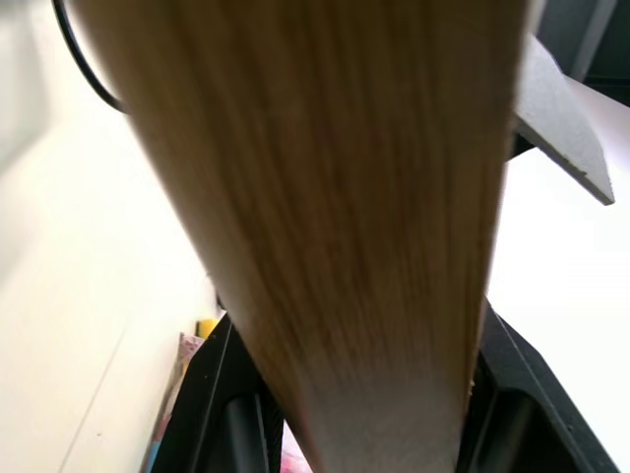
Prompt: Check whether the distance from the camera to the spot at 118,43 exceeds 0.7 in. Yes or no?
Response: Yes

Prompt: how far apart the spot at 235,193 and the spot at 469,449
Response: Roughly 2.3 in

Prompt: Between the spot at 235,193 and the spot at 220,342, which is at greater depth?
Response: The spot at 220,342

Prompt: camera to the spot at 469,449 distance pls
Response: Roughly 2.5 in

Prompt: Tell me the distance between the camera and the spot at 409,131.
Response: Roughly 1.5 in

